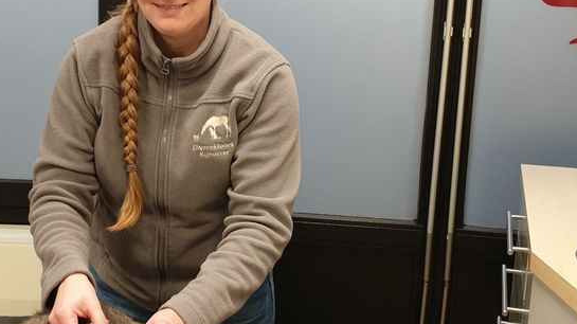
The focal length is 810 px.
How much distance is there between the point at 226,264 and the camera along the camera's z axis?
4.28 ft

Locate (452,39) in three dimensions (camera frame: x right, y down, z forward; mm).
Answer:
(501, -377, 2611)

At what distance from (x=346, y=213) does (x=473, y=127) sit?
0.48 meters

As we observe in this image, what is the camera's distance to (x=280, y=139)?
1431 mm

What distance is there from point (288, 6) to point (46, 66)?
83 cm

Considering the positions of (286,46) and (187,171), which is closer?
(187,171)

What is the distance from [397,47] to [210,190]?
1.33 meters

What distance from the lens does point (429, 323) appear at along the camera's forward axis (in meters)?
2.73

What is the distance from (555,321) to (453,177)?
1222mm

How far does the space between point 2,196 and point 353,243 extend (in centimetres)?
120

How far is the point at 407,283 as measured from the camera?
2.71 meters

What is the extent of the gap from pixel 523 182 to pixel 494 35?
2.01 ft

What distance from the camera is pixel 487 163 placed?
2680 millimetres

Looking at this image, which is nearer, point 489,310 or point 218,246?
point 218,246

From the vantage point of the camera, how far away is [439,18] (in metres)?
2.61

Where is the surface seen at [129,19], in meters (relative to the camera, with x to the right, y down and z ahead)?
(-0.29, -0.26, 1.48)

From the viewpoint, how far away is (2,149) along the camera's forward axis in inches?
107

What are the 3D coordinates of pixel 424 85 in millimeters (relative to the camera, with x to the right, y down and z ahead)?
(423, -242, 2655)

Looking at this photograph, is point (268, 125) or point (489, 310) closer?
point (268, 125)

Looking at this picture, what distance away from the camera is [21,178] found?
2727mm

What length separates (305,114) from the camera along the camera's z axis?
2679mm
